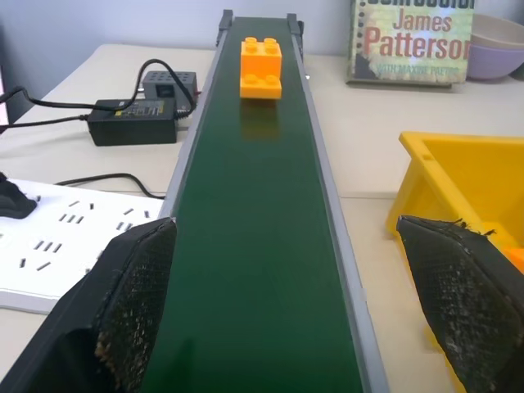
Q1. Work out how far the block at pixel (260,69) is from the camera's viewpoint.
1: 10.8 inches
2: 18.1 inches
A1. 1

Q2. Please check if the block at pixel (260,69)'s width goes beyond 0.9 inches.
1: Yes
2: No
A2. 1

